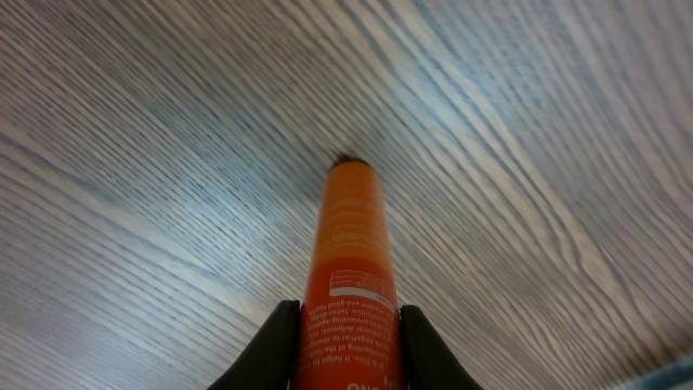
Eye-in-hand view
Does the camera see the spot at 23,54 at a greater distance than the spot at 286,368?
yes

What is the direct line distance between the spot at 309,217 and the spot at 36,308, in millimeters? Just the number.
173

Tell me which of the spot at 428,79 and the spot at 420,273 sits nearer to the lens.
spot at 428,79

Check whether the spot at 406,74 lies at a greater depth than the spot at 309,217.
no

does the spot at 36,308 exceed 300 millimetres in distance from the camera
no

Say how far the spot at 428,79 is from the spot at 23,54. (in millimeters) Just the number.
168

